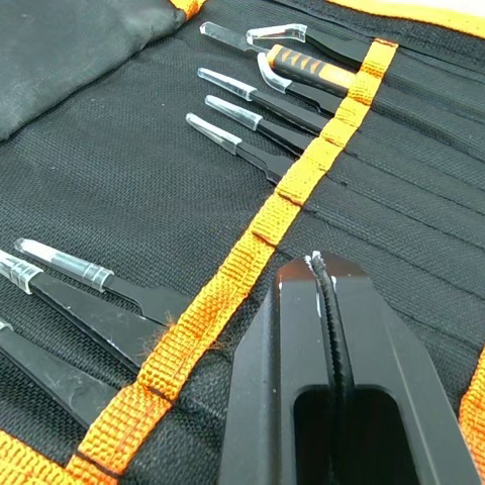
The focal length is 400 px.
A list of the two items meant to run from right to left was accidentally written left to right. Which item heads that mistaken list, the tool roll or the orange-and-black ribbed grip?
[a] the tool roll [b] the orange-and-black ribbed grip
a
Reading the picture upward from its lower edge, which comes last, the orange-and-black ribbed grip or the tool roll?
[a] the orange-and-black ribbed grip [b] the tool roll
a
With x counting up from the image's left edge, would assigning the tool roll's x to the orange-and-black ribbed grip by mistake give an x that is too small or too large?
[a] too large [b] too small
b
